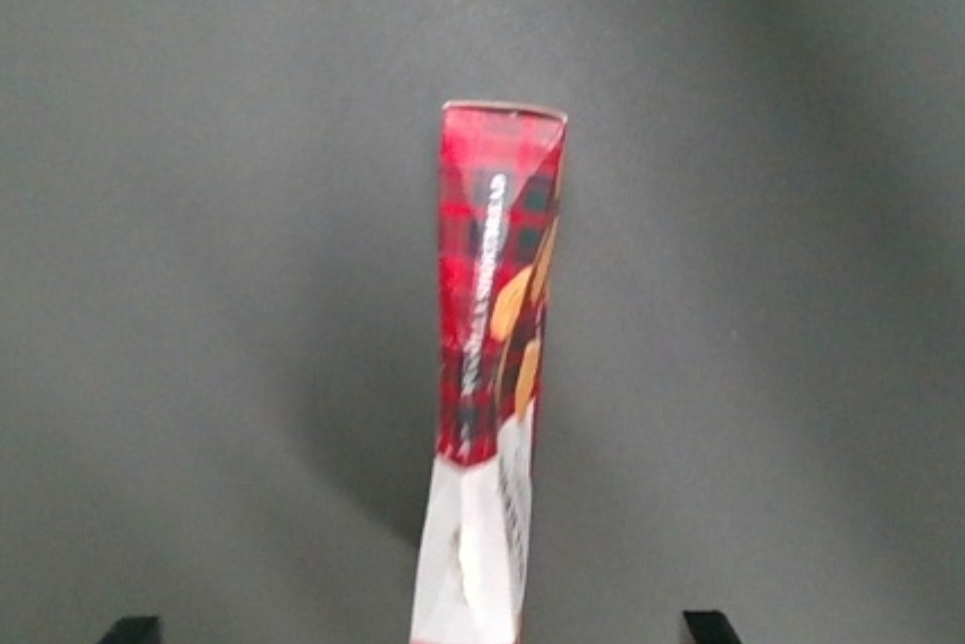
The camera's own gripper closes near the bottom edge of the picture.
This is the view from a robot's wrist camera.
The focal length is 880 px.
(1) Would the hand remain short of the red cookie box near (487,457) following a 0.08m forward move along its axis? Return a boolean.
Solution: true
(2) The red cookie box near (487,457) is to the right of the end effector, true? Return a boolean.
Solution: true
